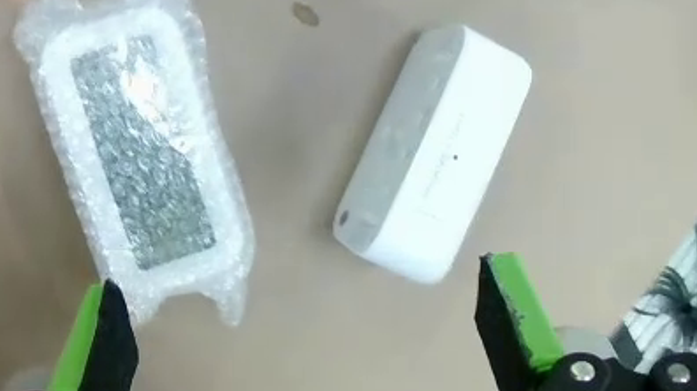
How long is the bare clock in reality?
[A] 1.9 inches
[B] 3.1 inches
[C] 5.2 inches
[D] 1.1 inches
[C]
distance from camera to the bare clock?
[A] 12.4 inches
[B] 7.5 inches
[A]
